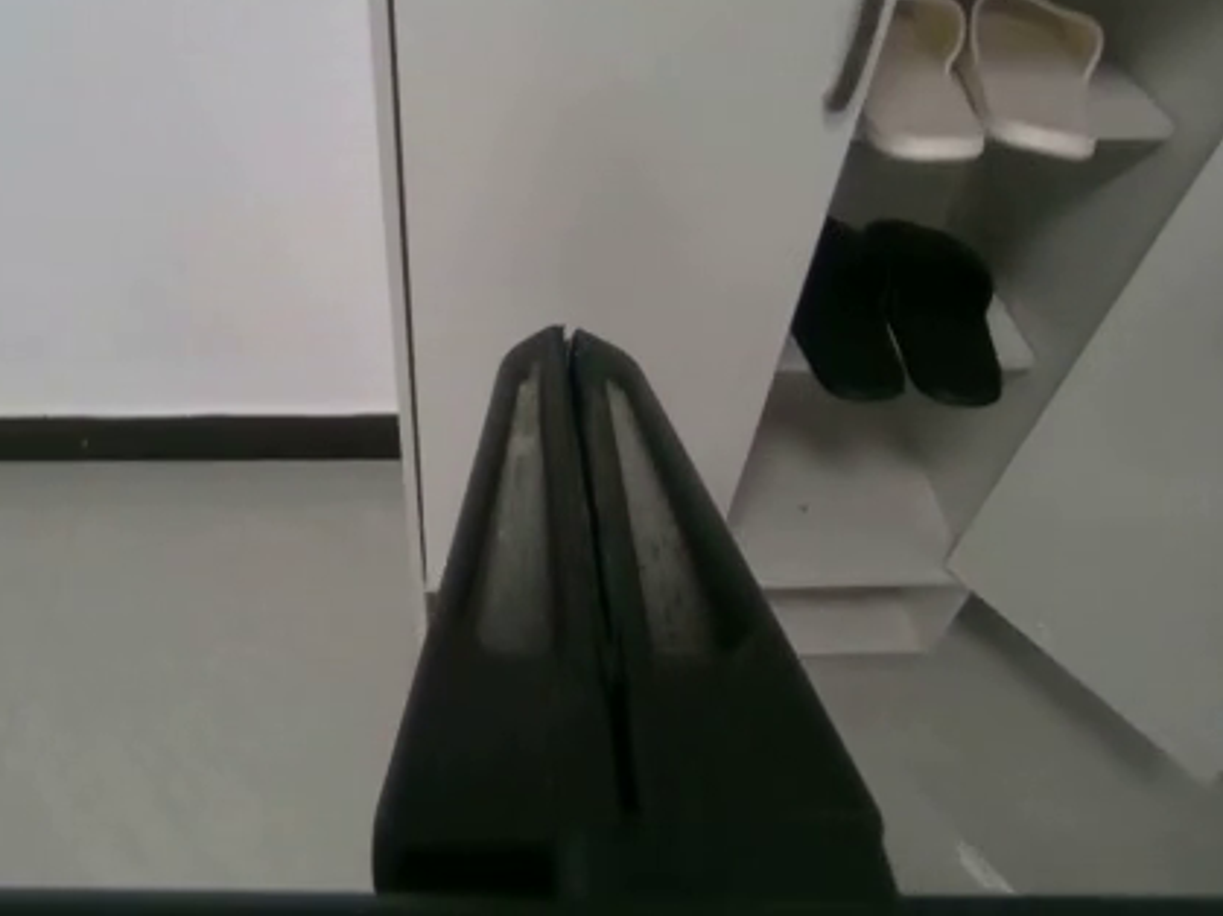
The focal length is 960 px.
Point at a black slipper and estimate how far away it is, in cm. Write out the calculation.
Pixel: (938, 299)
Edge pixels: (888, 324), (990, 298)
Span in pixels = √((990 - 888)² + (324 - 298)²) = 105 px
Real span ≈ 8.0 cm
Distance from the camera = focal length · real span / span in pixels = 960 · 8.0 / 105 = 73.1 cm
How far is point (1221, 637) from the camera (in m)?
0.62
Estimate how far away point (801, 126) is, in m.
0.47
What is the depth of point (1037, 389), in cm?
68.2
